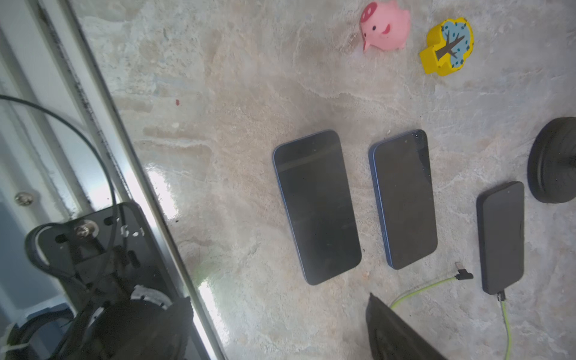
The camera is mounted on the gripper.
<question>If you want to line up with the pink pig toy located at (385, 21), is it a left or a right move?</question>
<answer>My answer: right.</answer>
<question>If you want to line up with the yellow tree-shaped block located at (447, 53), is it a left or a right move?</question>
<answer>My answer: right.</answer>
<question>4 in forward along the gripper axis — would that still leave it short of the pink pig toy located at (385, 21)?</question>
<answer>Yes.</answer>
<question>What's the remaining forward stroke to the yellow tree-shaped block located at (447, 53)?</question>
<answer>18.3 cm forward.</answer>
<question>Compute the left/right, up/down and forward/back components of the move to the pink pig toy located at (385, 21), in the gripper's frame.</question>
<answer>You'd move 9.3 cm right, 13.1 cm up and 15.8 cm forward.</answer>
